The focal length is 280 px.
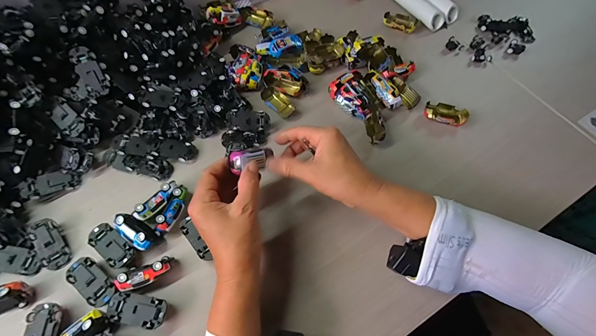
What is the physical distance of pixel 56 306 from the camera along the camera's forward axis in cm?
30.6

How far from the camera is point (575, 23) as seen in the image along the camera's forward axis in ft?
2.048

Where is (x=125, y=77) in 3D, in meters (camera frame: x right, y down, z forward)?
(-0.246, -0.129, 0.405)

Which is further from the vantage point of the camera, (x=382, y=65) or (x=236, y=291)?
(x=382, y=65)

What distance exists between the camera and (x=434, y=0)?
1.688 ft

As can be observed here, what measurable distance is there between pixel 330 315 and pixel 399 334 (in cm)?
7.8

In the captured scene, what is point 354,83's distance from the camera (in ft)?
1.458

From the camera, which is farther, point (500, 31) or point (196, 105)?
point (500, 31)

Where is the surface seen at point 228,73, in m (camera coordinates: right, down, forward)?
(-0.109, -0.150, 0.451)

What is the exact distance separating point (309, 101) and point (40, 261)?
41.0 centimetres

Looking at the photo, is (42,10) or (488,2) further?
(488,2)

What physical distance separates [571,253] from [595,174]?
189 millimetres

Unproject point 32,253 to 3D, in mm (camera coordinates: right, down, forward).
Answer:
(-316, 102, 339)

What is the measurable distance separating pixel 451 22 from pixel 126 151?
58.8 centimetres

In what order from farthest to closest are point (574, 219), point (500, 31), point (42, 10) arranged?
point (574, 219), point (500, 31), point (42, 10)

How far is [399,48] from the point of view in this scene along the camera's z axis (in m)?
0.499

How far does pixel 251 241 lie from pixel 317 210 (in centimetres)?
11.8

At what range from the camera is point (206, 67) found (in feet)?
1.448

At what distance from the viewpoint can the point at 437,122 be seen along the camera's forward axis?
432 mm

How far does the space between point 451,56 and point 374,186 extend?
0.347 m

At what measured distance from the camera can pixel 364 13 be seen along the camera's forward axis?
1.774 feet

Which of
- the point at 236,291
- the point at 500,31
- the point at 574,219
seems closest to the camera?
the point at 236,291

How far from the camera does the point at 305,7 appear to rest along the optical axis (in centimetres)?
56.0
